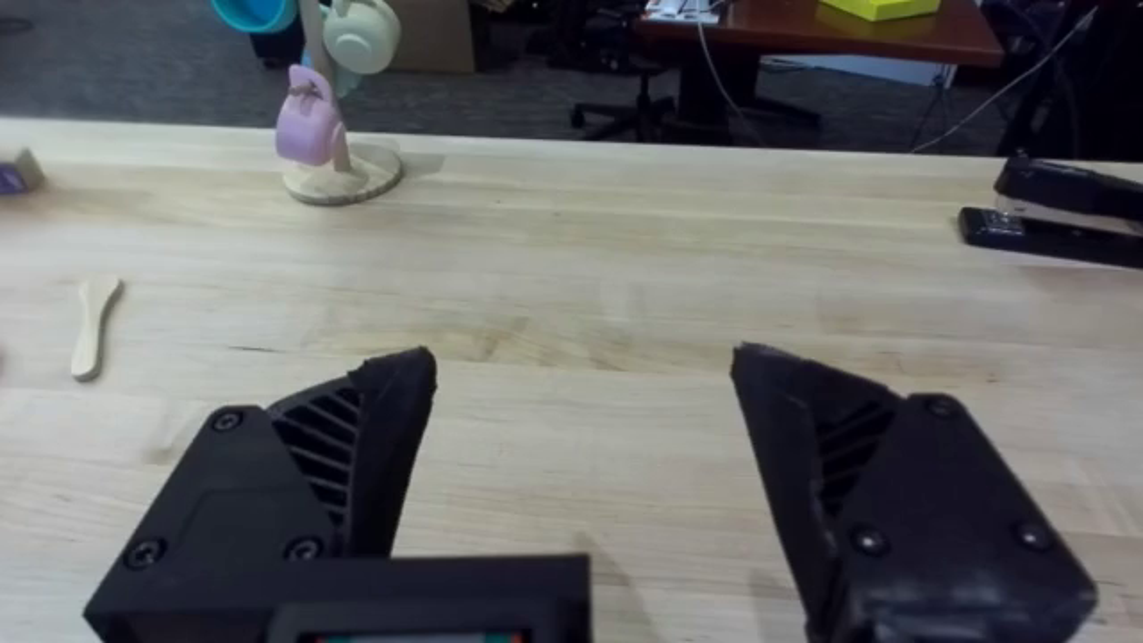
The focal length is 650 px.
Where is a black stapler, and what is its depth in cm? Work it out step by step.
Pixel: (1049, 193)
Edge pixels: (1048, 256), (1061, 164)
Span in the image = √((1061 − 1048)² + (256 − 164)²) = 93 px
Actual span ≈ 6.8 cm
Distance = focal length × actual span / span in the image = 650 × 6.8 / 93 = 47.5 cm
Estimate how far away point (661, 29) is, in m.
1.262
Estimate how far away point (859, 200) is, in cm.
55.8
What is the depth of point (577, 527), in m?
0.318
